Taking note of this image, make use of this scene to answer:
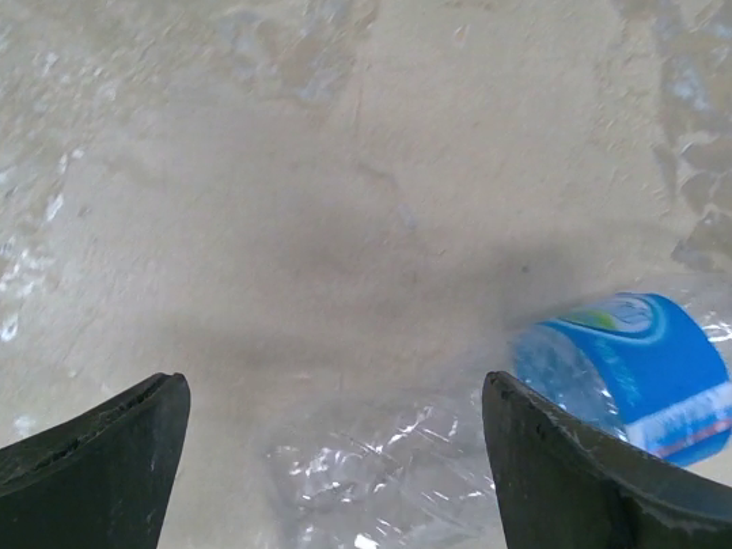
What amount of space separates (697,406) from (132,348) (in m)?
0.180

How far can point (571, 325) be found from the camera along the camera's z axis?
188 mm

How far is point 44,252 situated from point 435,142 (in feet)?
0.467

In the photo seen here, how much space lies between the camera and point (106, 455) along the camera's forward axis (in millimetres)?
98

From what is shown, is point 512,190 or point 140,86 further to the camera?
point 512,190

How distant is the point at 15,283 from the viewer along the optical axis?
0.188 metres

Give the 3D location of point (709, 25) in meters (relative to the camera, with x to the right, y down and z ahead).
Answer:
(0.148, -0.107, 0.253)

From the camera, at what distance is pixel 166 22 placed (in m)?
0.201

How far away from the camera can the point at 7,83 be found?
0.189 m

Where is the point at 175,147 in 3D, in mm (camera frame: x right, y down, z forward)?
(-65, -43, 201)

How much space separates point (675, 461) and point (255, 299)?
0.145 m

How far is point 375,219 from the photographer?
217 mm

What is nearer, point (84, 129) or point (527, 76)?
point (84, 129)

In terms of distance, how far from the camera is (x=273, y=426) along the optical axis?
0.207 metres

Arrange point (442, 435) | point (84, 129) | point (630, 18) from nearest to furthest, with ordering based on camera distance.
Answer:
1. point (84, 129)
2. point (442, 435)
3. point (630, 18)

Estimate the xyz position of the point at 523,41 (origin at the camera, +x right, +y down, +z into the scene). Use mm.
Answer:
(62, -92, 232)

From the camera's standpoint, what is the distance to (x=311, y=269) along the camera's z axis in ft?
0.692

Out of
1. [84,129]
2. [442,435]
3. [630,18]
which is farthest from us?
[630,18]

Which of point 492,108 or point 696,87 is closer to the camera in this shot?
point 492,108

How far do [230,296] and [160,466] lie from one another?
0.086 meters

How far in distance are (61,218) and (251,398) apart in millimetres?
88

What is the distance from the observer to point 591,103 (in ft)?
0.785

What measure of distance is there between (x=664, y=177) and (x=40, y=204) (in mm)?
240
